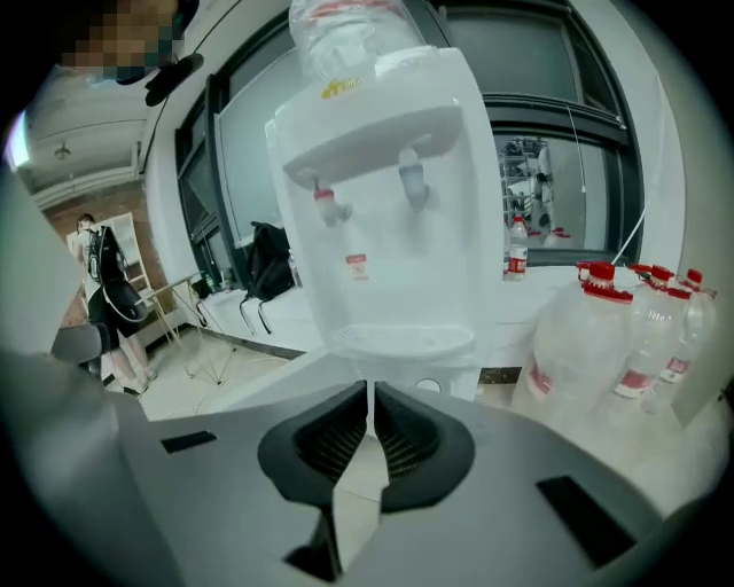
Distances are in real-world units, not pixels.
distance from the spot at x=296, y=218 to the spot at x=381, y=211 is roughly 138 millimetres
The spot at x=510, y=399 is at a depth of 505 millimetres.
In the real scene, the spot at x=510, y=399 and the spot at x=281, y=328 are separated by 1166 millimetres, point to point.
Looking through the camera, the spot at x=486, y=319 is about 226 millimetres away.
